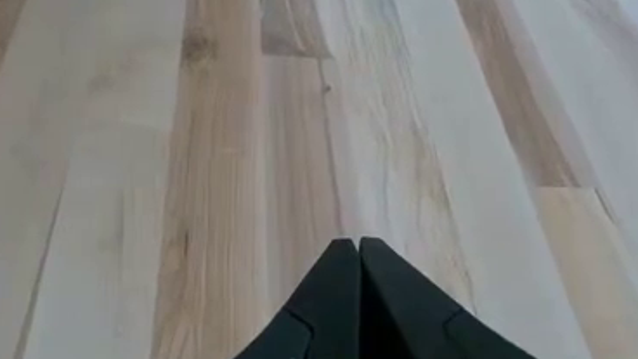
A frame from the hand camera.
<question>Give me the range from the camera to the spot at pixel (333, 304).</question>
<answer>7.6 centimeters</answer>
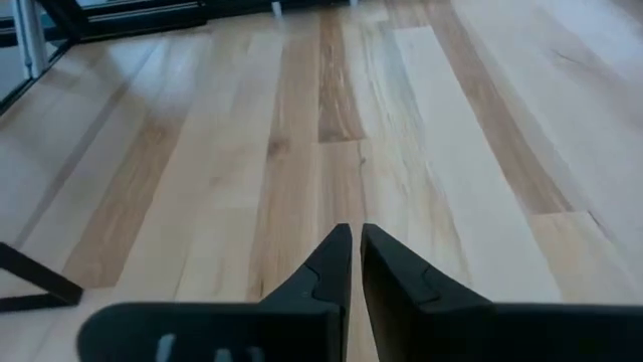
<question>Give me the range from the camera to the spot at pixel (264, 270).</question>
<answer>20.6 centimeters</answer>
